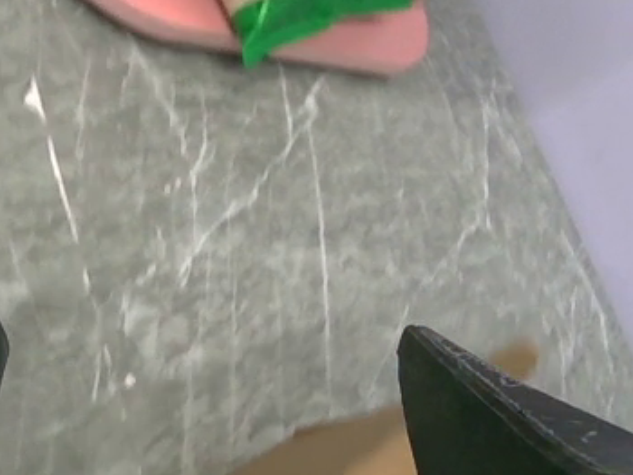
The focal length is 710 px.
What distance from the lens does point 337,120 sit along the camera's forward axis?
1.856 feet

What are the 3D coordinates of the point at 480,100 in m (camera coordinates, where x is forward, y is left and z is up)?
(0.762, -0.167, 0.142)

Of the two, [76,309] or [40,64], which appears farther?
[40,64]

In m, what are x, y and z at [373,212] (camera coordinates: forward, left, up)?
(0.549, -0.042, 0.019)

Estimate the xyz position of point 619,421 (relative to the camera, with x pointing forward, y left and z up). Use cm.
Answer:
(68.8, -27.8, -17.1)

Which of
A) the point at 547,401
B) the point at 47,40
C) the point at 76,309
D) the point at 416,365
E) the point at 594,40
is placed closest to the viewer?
the point at 547,401

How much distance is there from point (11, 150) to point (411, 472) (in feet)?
0.81

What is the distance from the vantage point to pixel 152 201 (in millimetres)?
402

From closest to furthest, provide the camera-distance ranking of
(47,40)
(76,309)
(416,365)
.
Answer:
(416,365) → (76,309) → (47,40)

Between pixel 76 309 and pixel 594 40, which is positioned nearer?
pixel 76 309

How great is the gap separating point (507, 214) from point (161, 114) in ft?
1.27

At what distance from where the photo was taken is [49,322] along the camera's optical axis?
0.33 metres

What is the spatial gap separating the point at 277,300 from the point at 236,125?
4.93 inches

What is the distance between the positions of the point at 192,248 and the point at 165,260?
0.02 m

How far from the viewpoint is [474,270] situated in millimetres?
616

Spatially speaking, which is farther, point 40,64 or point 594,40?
point 594,40

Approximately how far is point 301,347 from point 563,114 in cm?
54.3

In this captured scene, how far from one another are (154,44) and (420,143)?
27.1 cm

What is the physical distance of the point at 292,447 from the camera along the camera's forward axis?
0.37 metres

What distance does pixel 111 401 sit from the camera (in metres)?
0.33

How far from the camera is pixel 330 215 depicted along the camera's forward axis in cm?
51.0

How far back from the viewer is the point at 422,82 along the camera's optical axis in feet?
2.26

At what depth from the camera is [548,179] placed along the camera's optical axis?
80.0 cm
